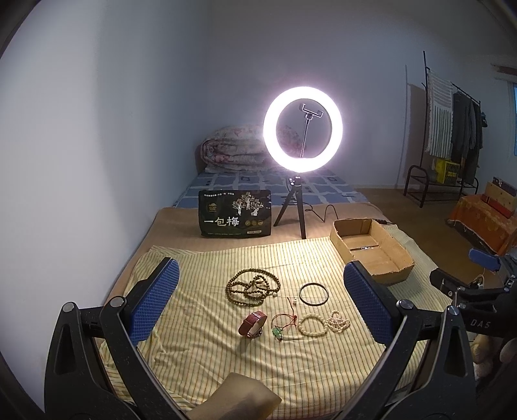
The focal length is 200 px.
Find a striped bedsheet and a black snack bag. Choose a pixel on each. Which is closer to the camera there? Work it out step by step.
Striped bedsheet: at (323, 187), depth ≈ 114.0 cm
Black snack bag: at (228, 213), depth ≈ 63.1 cm
Depths: 63.1 < 114.0
Closer to the camera: black snack bag
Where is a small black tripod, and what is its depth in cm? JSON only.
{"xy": [295, 181], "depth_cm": 62.5}
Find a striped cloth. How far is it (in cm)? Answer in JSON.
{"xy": [194, 344], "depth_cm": 29.7}
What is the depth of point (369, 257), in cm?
51.9
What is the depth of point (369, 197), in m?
1.78
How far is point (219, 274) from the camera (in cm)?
48.8
